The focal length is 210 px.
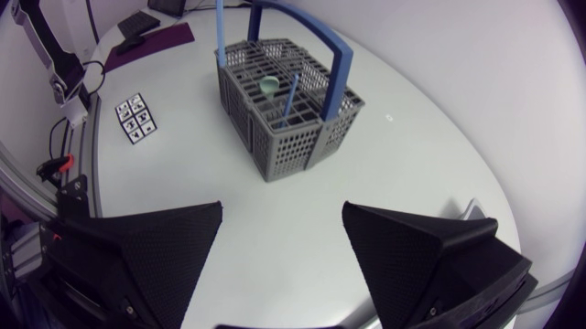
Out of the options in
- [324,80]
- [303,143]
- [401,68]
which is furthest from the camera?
[401,68]

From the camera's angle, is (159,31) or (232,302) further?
(159,31)

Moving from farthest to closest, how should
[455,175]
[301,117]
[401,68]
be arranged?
[401,68]
[455,175]
[301,117]

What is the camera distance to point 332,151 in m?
0.34

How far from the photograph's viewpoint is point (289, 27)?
69.6cm

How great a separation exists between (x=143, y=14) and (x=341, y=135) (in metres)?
1.19

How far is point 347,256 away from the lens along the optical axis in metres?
0.26

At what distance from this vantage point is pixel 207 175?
1.012 ft

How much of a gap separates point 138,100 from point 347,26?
0.78m

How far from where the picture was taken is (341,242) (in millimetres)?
271

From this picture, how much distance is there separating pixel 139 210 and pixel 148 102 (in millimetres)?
255

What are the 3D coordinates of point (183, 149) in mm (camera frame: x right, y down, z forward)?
(-174, -8, 329)

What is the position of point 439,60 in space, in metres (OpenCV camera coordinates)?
(0.481, -0.292, 0.468)

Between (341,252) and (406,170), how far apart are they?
0.22 metres

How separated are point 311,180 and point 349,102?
13.3 cm

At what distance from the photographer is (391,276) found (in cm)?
5.9

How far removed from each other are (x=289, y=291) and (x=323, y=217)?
0.12m

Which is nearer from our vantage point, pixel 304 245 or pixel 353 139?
pixel 304 245

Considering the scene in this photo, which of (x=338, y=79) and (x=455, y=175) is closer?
(x=338, y=79)

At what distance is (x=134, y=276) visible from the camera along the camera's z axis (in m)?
0.04

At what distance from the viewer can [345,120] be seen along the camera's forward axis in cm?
27.5

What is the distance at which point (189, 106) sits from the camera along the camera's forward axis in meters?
0.39

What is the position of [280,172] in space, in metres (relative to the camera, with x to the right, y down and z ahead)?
(-0.006, 0.026, 0.295)
